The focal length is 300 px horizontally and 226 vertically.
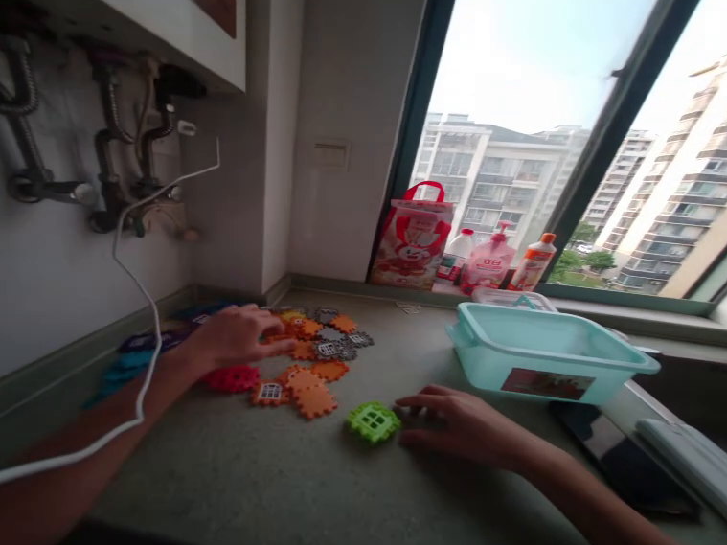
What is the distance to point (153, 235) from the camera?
1.597ft

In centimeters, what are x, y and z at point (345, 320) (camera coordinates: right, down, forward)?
(-4.2, 13.6, 63.5)

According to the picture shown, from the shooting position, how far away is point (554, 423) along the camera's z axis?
1.451ft

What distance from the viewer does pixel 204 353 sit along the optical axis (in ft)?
1.129

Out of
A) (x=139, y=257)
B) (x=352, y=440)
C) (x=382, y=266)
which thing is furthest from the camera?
(x=382, y=266)

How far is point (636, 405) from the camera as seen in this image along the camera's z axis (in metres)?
0.482

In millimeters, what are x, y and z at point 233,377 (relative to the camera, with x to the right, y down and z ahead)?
(-193, 205, 422)

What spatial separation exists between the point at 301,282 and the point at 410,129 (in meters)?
0.570

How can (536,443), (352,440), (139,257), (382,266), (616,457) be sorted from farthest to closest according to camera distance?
(382,266), (139,257), (616,457), (352,440), (536,443)

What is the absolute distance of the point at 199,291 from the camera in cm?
64.2

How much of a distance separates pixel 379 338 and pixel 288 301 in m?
0.257

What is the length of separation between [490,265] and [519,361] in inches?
15.41

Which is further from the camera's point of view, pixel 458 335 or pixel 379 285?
pixel 379 285

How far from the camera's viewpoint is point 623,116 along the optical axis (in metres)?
0.681

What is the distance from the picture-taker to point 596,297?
89.2cm

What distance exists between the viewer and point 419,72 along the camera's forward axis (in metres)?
0.648

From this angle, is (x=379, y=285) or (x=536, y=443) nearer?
(x=536, y=443)

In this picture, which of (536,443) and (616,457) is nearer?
(536,443)

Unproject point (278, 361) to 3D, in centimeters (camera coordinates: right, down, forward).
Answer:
(-14.3, 19.4, 48.2)

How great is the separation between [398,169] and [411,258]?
303mm

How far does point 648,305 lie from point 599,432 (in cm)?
67.5

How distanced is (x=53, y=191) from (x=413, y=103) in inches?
28.25

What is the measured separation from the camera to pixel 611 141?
71.0 centimetres
